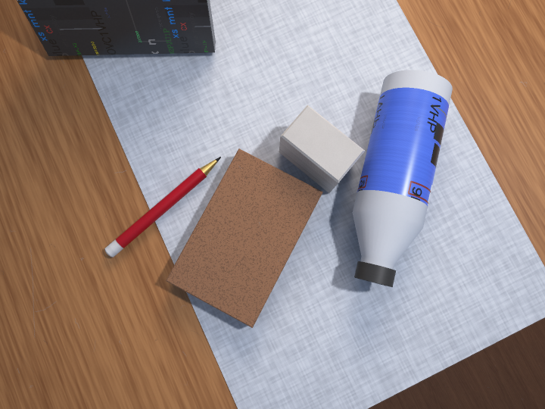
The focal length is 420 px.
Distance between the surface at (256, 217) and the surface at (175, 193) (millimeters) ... 74mm
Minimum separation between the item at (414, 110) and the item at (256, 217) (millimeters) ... 27mm
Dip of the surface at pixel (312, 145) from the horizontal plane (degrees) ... 0 deg
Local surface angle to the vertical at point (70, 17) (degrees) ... 22 deg
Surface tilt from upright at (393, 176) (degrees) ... 72 deg
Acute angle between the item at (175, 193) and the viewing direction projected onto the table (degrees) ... 45 deg
